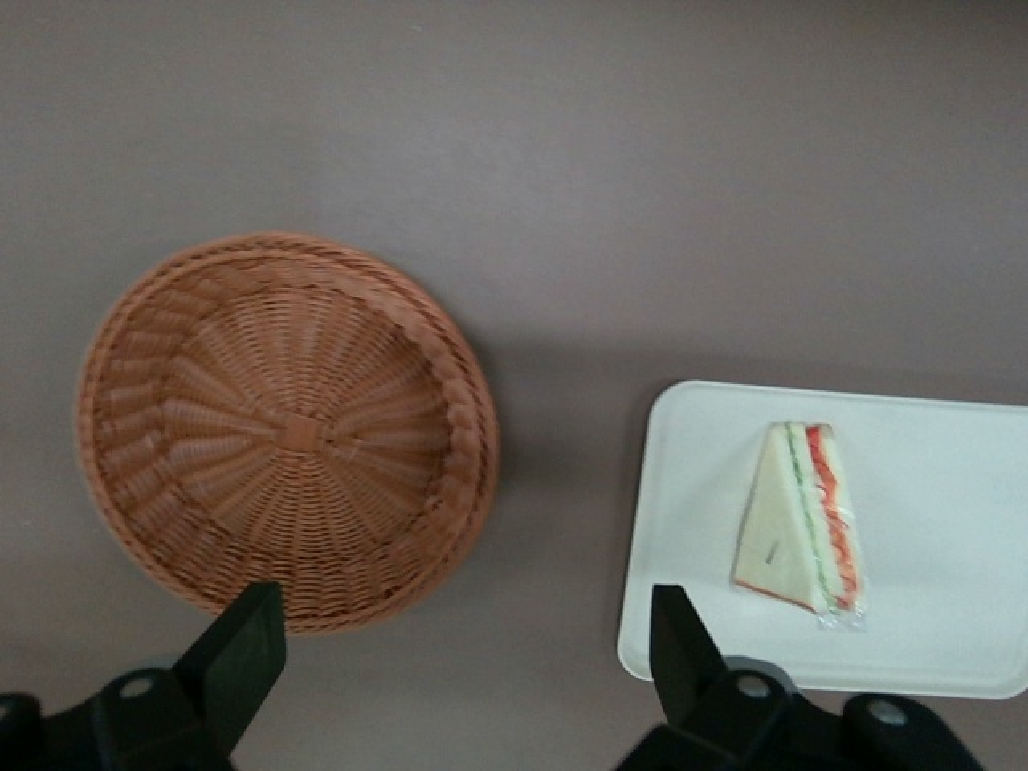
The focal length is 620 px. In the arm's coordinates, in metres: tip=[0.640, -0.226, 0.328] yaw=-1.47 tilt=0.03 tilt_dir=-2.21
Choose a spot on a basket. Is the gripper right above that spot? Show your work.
Basket: pixel (286, 416)
Going straight down, the gripper lands at: (488, 397)
Error right in the picture ~ -0.155 m
Error up in the picture ~ -0.023 m
Picture right, in the arm's axes = (cos(yaw), sin(yaw)) = (cos(-1.47), sin(-1.47)) = (0.101, -0.995)
Picture up, in the arm's axes = (-sin(yaw), cos(yaw)) = (0.995, 0.101)
Move = error right * picture right + error up * picture up = -0.155 * (0.101, -0.995) + (-0.023) * (0.995, 0.101) = (-0.039, 0.152) m
New position = tip + move = (0.640, -0.226) + (-0.039, 0.152) = (0.601, -0.074) m
Length of the move = sqrt((-0.039)**2 + 0.152**2) = 0.157 m
Lined up (within 0.02 m)? 0.157 >= 0.02, so no
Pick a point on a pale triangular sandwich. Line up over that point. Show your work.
Pale triangular sandwich: pixel (797, 554)
Going straight down, the gripper lands at: (488, 397)
Error right in the picture ~ 0.218 m
Error up in the picture ~ -0.114 m
Picture right, in the arm's axes = (cos(yaw), sin(yaw)) = (cos(-1.47), sin(-1.47)) = (0.101, -0.995)
Picture up, in the arm's axes = (-sin(yaw), cos(yaw)) = (0.995, 0.101)
Move = error right * picture right + error up * picture up = 0.218 * (0.101, -0.995) + (-0.114) * (0.995, 0.101) = (-0.091, -0.228) m
New position = tip + move = (0.640, -0.226) + (-0.091, -0.228) = (0.549, -0.454) m
Length of the move = sqrt((-0.091)**2 + (-0.228)**2) = 0.245 m
Already lined up (within 0.02 m)? 0.245 >= 0.02, so no
